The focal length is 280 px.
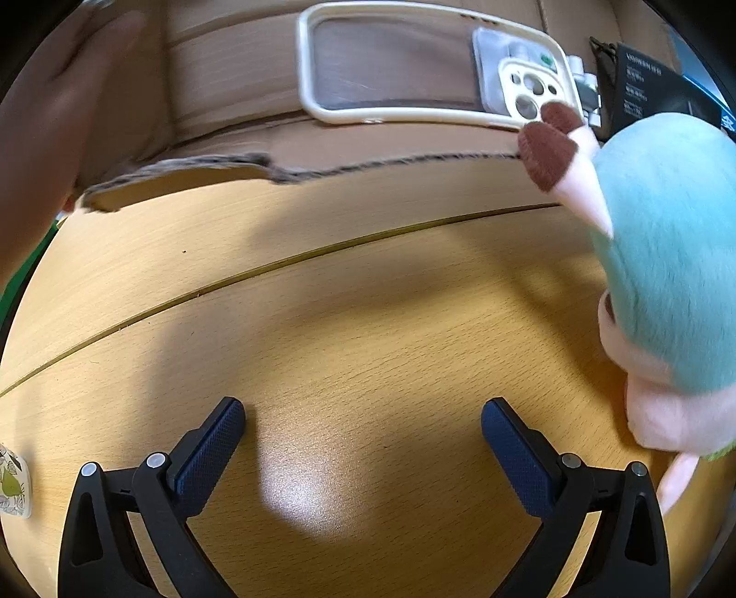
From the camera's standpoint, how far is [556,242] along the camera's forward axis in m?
0.164

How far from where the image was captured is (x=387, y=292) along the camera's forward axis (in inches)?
5.39

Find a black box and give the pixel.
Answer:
(644, 88)

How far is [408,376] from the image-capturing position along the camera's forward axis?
11.1cm

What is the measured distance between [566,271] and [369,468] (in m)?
0.165

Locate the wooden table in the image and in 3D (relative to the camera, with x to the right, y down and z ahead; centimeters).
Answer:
[350,322], at (-0.6, 0.2, 12.7)

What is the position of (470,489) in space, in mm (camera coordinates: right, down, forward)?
(39, 62, 83)

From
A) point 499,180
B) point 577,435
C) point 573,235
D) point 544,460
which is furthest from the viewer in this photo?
point 499,180

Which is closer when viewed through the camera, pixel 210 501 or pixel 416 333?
pixel 210 501

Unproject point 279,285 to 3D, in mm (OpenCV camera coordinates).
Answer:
(-42, -16, 140)

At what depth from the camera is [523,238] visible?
0.538 ft

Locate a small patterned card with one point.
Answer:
[12, 483]

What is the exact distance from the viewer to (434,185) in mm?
198

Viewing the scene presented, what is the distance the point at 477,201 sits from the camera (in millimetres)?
186

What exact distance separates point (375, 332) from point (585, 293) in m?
0.138

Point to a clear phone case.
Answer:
(414,69)

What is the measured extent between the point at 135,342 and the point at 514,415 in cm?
18.3

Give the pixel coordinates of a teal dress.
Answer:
(667, 258)

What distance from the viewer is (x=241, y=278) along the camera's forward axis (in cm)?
14.4

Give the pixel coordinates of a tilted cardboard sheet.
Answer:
(221,134)

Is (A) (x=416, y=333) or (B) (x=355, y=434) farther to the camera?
(A) (x=416, y=333)

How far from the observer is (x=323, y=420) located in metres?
0.101

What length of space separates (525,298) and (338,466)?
0.123 meters
